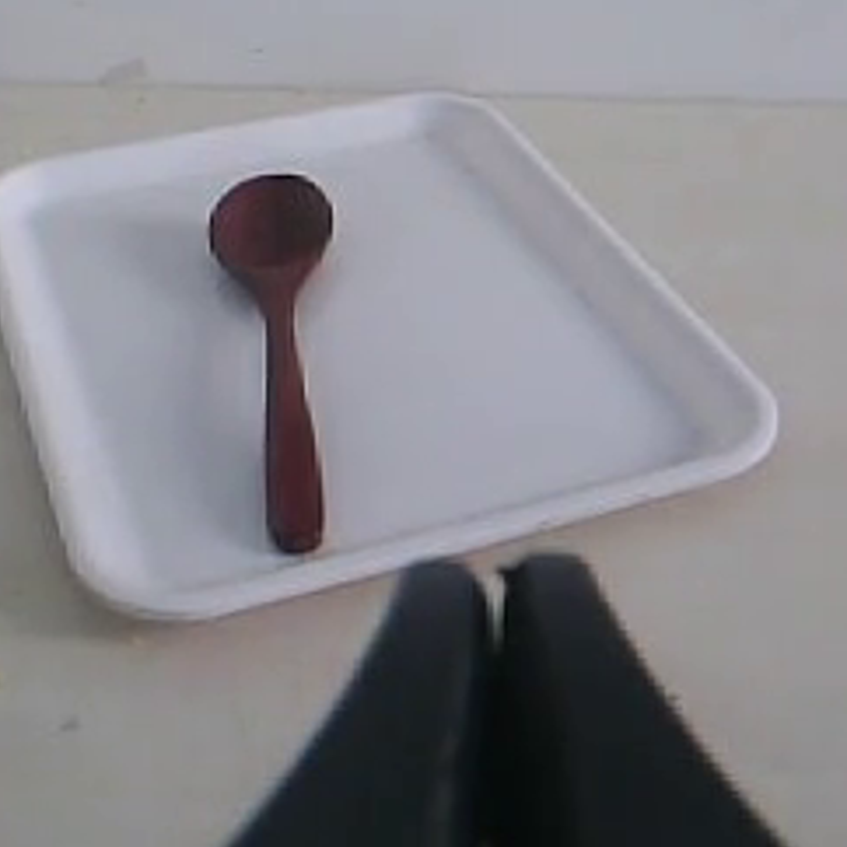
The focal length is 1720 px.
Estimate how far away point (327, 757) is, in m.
0.088
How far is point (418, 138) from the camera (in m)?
0.662
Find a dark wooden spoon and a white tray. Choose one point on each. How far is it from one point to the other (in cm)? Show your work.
Dark wooden spoon: pixel (271, 222), depth ≈ 57.4 cm
White tray: pixel (509, 379), depth ≈ 51.7 cm
Difference in the image plane ≈ 9.2 cm
Depth difference = 57.4 - 51.7 = 5.7 cm
Straight-line distance = sqrt(difference in the image plane^2 + depth difference^2) = sqrt(9.2^2 + 5.7^2) = 10.8 cm
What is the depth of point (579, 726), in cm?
9.2
